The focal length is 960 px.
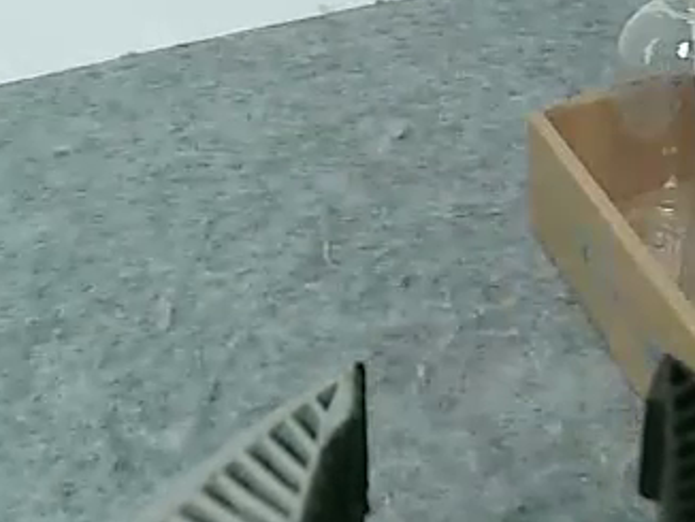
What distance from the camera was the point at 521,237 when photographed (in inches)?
12.19

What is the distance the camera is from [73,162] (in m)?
0.371

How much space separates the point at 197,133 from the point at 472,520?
7.61 inches

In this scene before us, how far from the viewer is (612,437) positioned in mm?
254

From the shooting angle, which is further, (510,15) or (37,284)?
(510,15)

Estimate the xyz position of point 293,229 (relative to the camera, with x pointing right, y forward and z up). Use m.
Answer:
(-0.018, 0.328, 0.011)

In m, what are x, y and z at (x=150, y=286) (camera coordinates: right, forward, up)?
(-0.062, 0.320, -0.008)

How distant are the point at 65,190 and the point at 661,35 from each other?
21.8cm

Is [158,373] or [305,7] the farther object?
[305,7]

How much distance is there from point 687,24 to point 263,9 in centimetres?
23.9

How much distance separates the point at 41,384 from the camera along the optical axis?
0.298m

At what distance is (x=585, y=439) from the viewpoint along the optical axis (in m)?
0.255

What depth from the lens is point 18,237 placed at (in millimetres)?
346

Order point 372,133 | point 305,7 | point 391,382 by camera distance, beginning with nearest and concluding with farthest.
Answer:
point 391,382, point 372,133, point 305,7

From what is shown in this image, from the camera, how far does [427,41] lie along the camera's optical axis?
0.398m

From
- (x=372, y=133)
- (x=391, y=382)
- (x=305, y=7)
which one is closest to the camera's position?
(x=391, y=382)

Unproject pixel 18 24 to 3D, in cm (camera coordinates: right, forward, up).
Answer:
(-13.7, 42.4, 10.0)

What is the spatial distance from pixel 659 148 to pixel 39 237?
20.9 cm

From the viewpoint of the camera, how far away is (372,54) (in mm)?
397

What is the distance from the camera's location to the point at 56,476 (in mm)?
275

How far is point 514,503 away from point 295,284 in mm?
103

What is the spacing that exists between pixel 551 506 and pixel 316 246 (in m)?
0.119

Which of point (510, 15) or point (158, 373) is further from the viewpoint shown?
point (510, 15)
